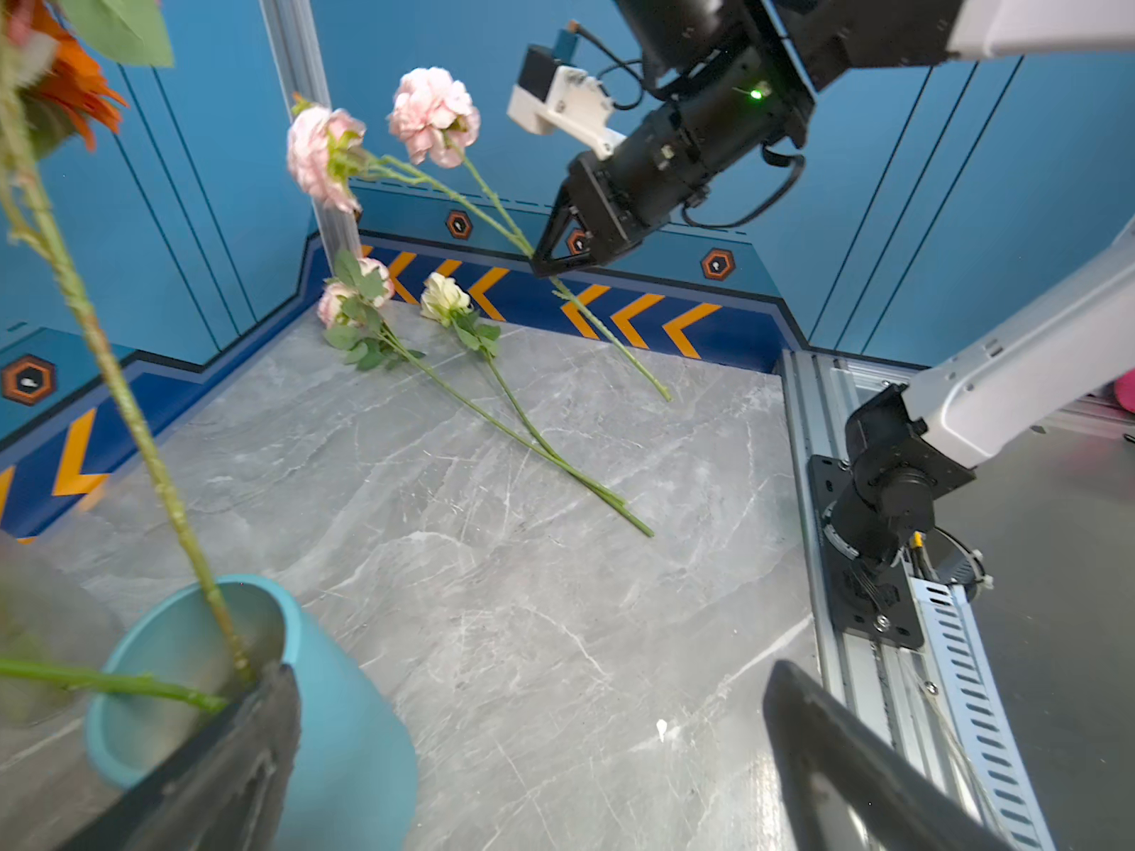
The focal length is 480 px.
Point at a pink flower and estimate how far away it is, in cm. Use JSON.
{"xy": [435, 115], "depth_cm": 40.4}
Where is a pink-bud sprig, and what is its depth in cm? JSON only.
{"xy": [358, 296], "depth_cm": 69.3}
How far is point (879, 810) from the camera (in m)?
0.068
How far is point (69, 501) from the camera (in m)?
0.510
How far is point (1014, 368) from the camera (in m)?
0.321
